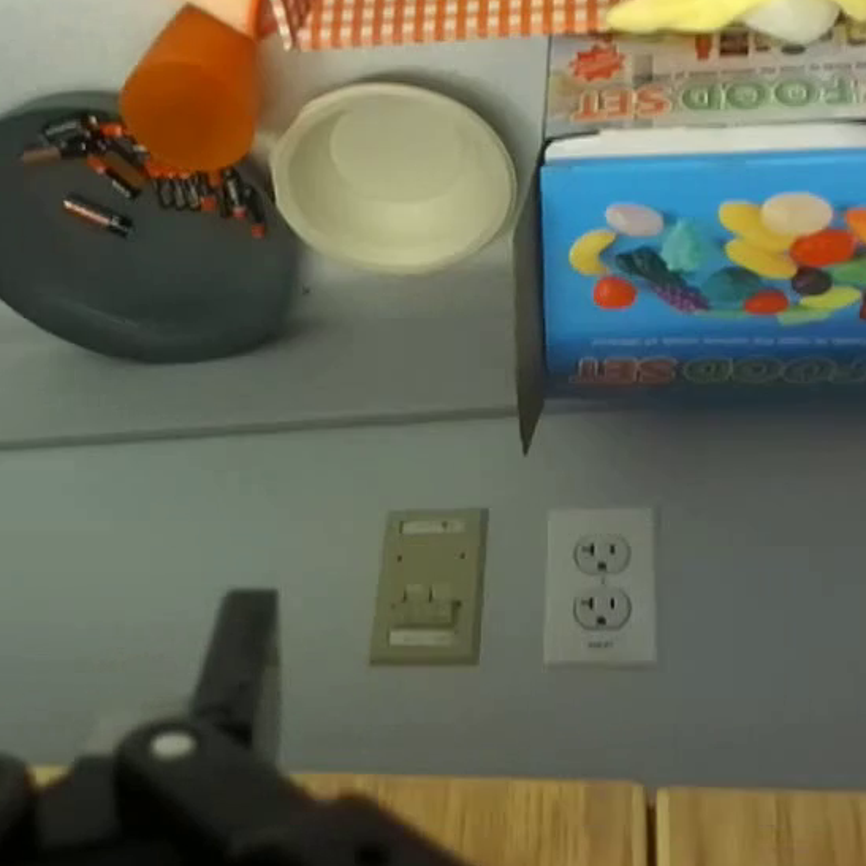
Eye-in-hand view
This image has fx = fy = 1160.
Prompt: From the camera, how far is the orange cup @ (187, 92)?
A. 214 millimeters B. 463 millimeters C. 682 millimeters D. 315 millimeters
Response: C

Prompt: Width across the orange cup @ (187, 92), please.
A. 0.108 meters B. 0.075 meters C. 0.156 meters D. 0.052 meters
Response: B

